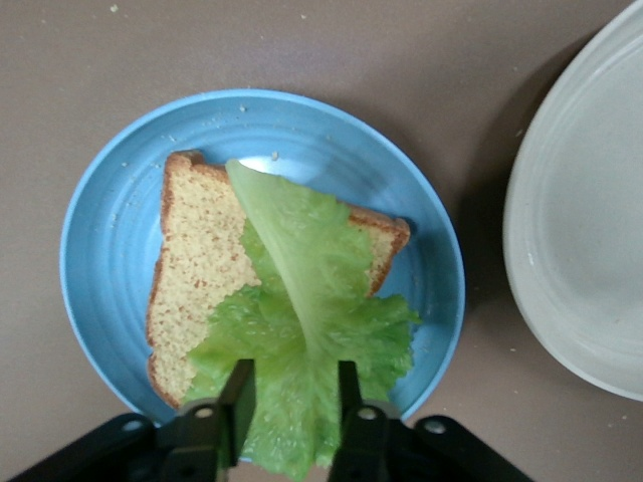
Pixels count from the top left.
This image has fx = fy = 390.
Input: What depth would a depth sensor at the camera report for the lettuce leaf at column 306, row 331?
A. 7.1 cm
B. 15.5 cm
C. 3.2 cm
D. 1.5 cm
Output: B.
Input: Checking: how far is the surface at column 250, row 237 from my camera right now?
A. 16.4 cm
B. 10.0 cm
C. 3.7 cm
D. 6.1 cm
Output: A.
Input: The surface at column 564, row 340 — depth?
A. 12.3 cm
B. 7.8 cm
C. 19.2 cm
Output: C.
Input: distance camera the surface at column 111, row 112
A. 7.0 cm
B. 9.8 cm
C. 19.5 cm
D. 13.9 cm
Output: C.
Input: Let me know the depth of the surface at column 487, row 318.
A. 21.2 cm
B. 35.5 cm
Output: A.
